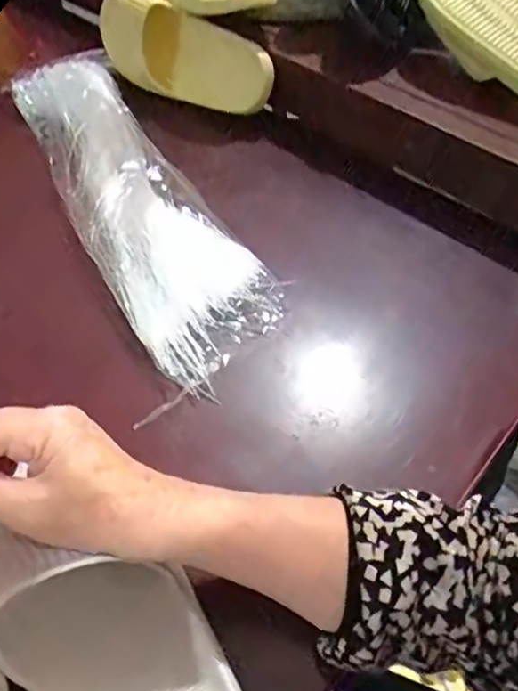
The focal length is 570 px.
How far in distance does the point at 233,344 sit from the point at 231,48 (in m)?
0.39

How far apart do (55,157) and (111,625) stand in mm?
494

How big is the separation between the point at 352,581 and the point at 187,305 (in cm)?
26.8

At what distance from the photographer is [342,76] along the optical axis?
65.5cm

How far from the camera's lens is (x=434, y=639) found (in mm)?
310

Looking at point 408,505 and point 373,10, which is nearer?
point 408,505

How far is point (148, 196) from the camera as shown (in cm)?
56.3

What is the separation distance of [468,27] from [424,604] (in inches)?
21.85

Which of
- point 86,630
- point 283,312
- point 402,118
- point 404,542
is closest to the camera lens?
point 404,542

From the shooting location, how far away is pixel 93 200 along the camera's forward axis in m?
0.57

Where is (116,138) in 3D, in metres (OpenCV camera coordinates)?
(-0.156, -0.225, 0.627)

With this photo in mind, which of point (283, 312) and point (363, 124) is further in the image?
point (363, 124)

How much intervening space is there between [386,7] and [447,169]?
0.635 ft

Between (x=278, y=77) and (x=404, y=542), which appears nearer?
(x=404, y=542)

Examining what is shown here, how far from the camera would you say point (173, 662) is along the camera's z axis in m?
0.35

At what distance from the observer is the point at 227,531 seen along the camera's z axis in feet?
0.97

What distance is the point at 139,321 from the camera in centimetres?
48.1

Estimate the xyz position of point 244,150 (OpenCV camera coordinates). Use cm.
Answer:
(-1.7, -22.1, 65.4)

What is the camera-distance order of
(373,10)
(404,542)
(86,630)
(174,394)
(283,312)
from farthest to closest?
(373,10) → (283,312) → (174,394) → (86,630) → (404,542)

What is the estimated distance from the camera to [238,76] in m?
0.70

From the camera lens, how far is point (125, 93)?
69.8 centimetres

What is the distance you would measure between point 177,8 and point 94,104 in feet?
0.49

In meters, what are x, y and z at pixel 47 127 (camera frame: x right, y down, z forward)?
(-0.246, -0.253, 0.671)
